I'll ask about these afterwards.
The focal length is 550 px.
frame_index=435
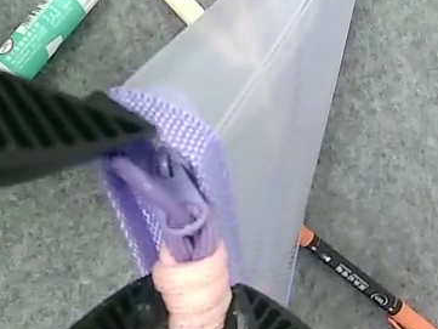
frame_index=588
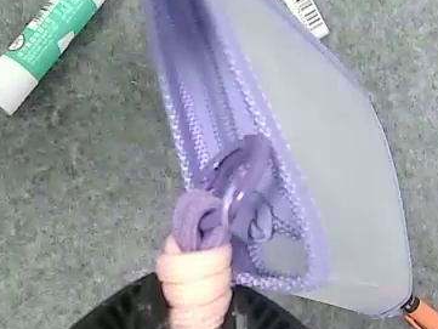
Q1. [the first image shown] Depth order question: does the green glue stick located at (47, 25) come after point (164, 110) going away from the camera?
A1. Yep

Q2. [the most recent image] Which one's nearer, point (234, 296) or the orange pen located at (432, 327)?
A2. point (234, 296)

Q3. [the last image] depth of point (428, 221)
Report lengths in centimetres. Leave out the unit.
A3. 34.2

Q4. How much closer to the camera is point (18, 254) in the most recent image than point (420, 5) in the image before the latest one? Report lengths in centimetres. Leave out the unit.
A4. 9.1

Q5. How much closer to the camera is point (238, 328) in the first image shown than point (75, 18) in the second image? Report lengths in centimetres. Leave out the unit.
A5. 16.2

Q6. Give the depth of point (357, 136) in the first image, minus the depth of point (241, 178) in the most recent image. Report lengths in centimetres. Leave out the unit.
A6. 23.0

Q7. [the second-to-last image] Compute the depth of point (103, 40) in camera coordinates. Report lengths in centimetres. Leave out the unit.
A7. 29.7

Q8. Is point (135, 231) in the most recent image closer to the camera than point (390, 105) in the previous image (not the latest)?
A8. Yep

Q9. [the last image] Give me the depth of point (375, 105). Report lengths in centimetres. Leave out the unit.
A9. 33.6

